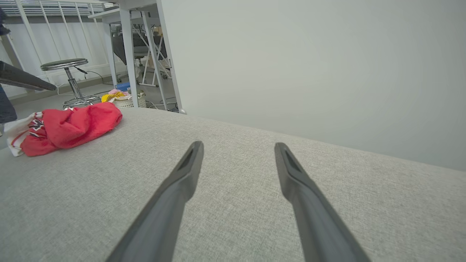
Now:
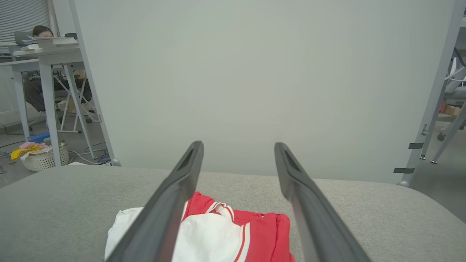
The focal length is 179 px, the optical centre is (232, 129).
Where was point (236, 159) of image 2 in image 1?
[325, 127]
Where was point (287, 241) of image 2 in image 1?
out of view
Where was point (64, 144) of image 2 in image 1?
[142, 94]
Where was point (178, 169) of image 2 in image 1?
on the gripper
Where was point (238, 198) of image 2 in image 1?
[362, 185]
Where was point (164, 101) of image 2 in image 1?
[238, 41]
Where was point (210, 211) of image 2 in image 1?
hidden
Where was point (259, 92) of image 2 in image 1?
[392, 21]
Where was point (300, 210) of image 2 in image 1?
on the gripper
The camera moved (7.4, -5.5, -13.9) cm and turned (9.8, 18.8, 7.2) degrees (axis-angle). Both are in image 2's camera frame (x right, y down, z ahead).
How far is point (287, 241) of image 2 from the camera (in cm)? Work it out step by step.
In image 1: out of view, so can't triangulate
Depth: about 23.4 cm
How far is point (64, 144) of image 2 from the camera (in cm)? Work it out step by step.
In image 1: (142, 94)
Lens distortion: too large to triangulate
Depth: about 127.0 cm
